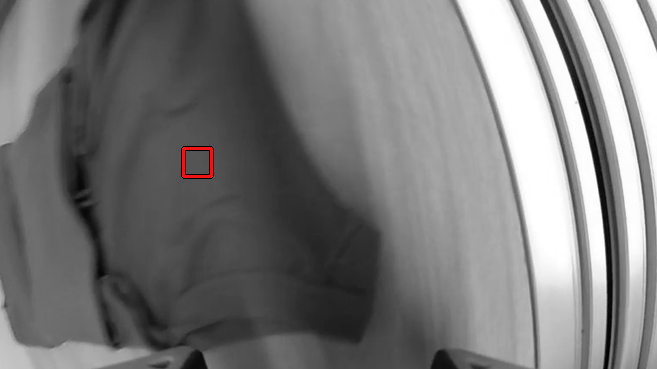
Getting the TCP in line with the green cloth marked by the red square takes 60 millimetres left and 17 millimetres up.
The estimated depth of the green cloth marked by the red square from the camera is 172 millimetres.
